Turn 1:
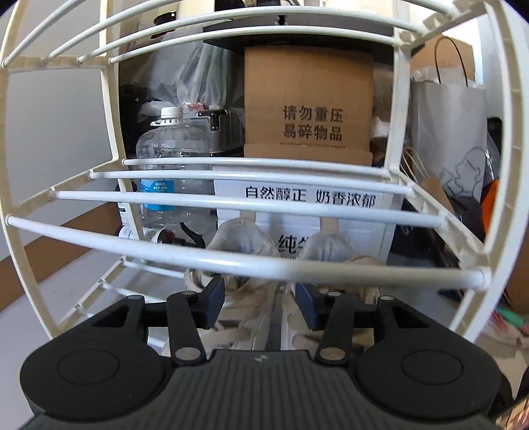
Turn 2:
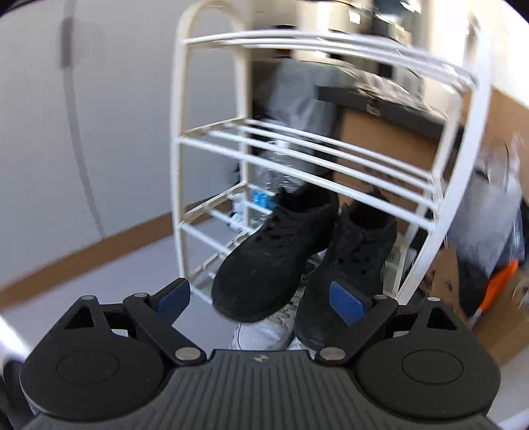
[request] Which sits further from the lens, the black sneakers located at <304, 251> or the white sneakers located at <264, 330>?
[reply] white sneakers
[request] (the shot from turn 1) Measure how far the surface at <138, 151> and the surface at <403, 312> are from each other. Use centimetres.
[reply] 50.6
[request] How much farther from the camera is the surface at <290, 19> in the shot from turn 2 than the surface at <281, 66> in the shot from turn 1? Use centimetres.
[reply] 42.7
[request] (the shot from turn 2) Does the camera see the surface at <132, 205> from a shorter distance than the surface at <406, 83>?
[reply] Yes
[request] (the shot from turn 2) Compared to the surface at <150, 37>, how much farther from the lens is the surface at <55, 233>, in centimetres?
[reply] 6.7
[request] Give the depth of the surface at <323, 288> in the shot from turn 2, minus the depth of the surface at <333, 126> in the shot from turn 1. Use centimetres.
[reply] -18.8
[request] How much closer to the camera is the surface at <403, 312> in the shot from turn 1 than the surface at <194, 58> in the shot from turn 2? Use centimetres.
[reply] 41.2
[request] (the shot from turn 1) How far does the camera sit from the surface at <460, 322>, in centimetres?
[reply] 10.7
